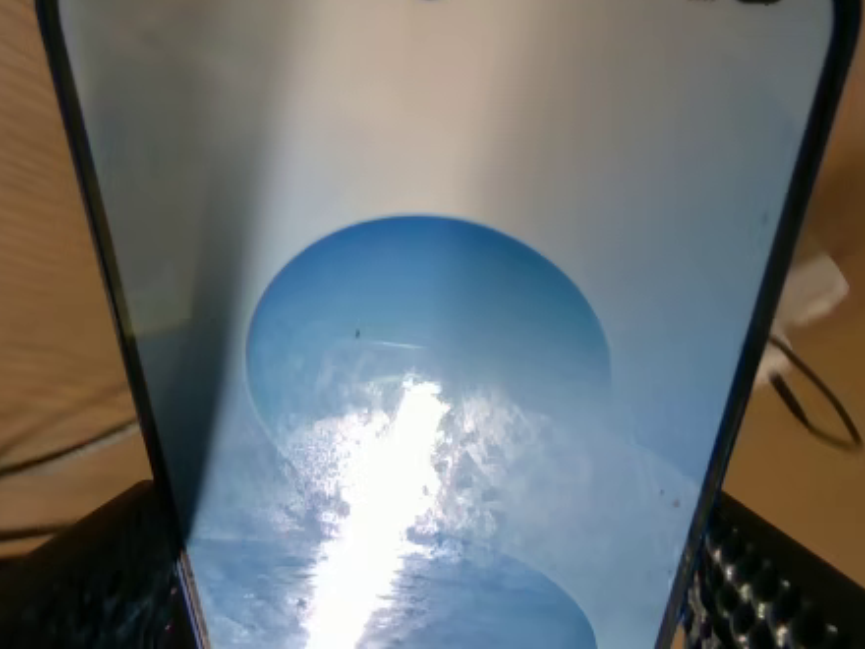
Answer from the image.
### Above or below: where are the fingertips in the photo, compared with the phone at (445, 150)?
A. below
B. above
A

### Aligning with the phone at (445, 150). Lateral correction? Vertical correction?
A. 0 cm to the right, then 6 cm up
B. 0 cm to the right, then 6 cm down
A

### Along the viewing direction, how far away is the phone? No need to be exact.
7 cm

